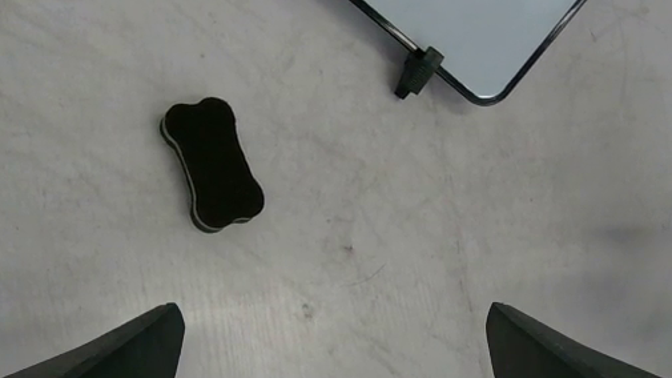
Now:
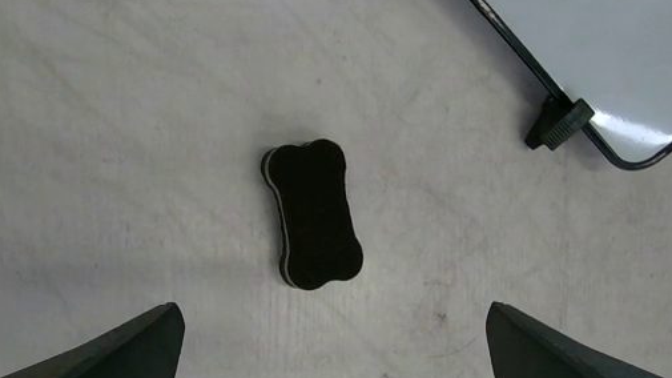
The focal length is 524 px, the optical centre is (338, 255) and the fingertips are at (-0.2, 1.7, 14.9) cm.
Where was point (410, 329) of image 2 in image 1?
[321, 262]
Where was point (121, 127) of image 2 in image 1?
[26, 105]
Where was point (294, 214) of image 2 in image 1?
[195, 164]
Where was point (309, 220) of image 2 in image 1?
[209, 167]
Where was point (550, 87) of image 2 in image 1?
[404, 42]
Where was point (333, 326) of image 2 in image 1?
[249, 265]
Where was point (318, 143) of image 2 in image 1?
[207, 100]
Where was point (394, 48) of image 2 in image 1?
[265, 25]
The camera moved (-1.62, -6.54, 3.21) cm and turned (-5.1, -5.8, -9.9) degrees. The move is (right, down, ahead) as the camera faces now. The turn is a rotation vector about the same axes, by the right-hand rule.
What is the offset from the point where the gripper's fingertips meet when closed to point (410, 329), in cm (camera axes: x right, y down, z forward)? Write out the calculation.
Match in image 1: (321, 262)
Lens distortion: small
Without the rotation = (321, 262) rotated by (5.1, 5.8, 9.9) degrees = (377, 217)
Shift in y = 217 - 329 = -112 px
Pixels from centre = 217 - 255 = -38 px
Depth = (focal length · move down - pixels from centre · move ahead) / shift = (524 · (-6.54) - (-38) · 3.21) / (-112) = (-3426.96 - (-121.98)) / (-112) = -3304.98 / (-112) = 29.5 cm
Right of the camera = (x - centre x) · depth / focal length = (410 - 338) · 29.5 / 524 = 4.1 cm
Down from the camera = (y - centre y) · depth / focal length = (329 - 255) · 29.5 / 524 = 4.2 cm
From the fingertips = (right, down, depth) - fingertips = (4.1, 4.2, 29.5) - (-0.2, 1.7, 14.9) = (4.3, 2.5, 14.6) cm
Is that point where the fingertips would close? no
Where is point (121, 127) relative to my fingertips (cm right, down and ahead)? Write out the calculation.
Match in image 1: (26, 105)
Lens distortion: small
Without the rotation = (26, 105) rotated by (5.1, 5.8, 9.9) degrees = (118, 16)
Shift in y = 16 - 127 = -111 px
Pixels from centre = 16 - 255 = -239 px
Depth = (focal length · move down - pixels from centre · move ahead) / shift = (524 · (-6.54) - (-239) · 3.21) / (-111) = (-3426.96 - (-767.19)) / (-111) = -2659.77 / (-111) = 24.0 cm
Right of the camera = (x - centre x) · depth / focal length = (121 - 338) · 24.0 / 524 = -9.9 cm
Down from the camera = (y - centre y) · depth / focal length = (127 - 255) · 24.0 / 524 = -5.9 cm
From the fingertips = (right, down, depth) - fingertips = (-9.9, -5.9, 24.0) - (-0.2, 1.7, 14.9) = (-9.7, -7.6, 9.1) cm
Is that point where the fingertips would close? no
